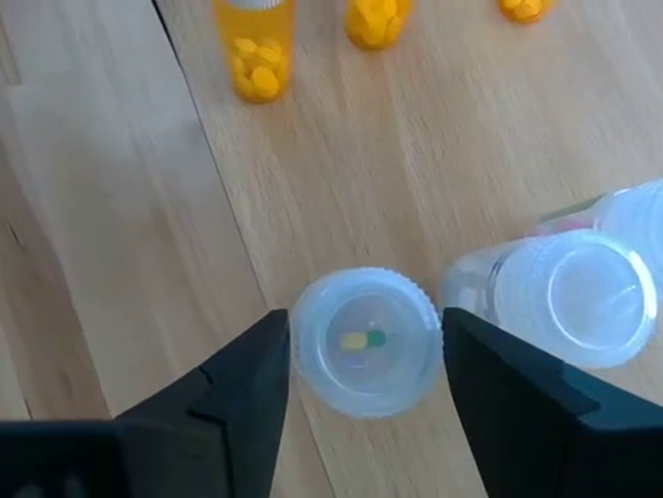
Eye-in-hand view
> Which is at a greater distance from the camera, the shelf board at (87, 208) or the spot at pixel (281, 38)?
The shelf board at (87, 208)
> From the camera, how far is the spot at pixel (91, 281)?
28.3 centimeters
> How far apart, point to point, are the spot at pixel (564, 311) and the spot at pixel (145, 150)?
27.7 centimeters
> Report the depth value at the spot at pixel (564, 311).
9.9 centimeters
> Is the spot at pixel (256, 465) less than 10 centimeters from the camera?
Yes
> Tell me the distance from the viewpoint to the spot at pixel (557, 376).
7.0 centimeters
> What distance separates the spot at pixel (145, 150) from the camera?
29.8 centimeters
